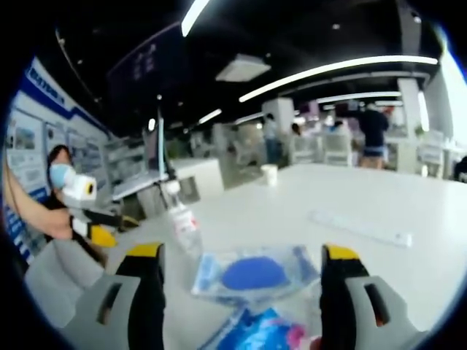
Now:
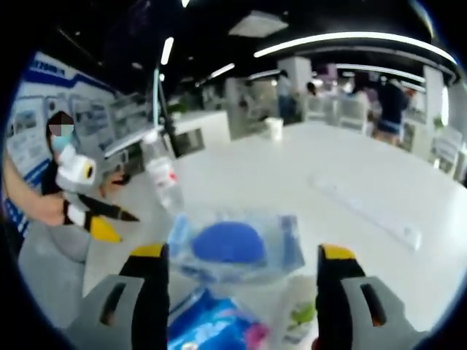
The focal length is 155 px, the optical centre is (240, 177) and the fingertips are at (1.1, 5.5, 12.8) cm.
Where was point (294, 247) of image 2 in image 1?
[308, 266]
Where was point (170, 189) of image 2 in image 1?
[191, 234]
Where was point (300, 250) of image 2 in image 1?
[314, 267]
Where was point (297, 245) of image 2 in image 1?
[310, 264]
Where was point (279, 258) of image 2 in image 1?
[298, 276]
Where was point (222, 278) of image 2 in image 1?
[256, 300]
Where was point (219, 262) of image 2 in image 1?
[249, 289]
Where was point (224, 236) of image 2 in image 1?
[248, 269]
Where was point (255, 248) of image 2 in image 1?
[276, 274]
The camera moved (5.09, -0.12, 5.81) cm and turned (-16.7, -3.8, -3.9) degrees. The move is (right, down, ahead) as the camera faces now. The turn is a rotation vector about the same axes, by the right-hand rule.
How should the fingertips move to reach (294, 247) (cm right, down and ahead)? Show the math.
Same point in image 1: (308, 266)
Lens distortion: too large to triangulate
Estimated depth ≈ 18.3 cm
Right of the camera ≈ 7.1 cm
Down from the camera ≈ 9.3 cm
Offset = (right, down, depth) - fingertips = (7.1, 9.3, 18.3) - (1.1, 5.5, 12.8) = (6.0, 3.8, 5.5) cm
Is that point where the fingertips would close? no
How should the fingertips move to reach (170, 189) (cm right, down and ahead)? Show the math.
Same point in image 1: (191, 234)
Lens distortion: small
With the camera's turn undone = (191, 234) rotated by (16.7, 3.8, 3.9) degrees = (203, 183)
Shift in x = 203 - 170 = 33 px
Pixels from centre = 203 - 240 = -37 px
Depth = (focal length * move right - pixels from centre * move ahead) / shift = (155 * 5.09 - (-37) * 5.81) / 33 = (788.95 - (-214.97)) / 33 = 1003.92 / 33 = 30.4 cm
Right of the camera ≈ -14.9 cm
Down from the camera ≈ 2.5 cm
Offset = (right, down, depth) - fingertips = (-14.9, 2.5, 30.4) - (1.1, 5.5, 12.8) = (-16.0, -3.0, 17.6) cm
Is that point where the fingertips would close? no
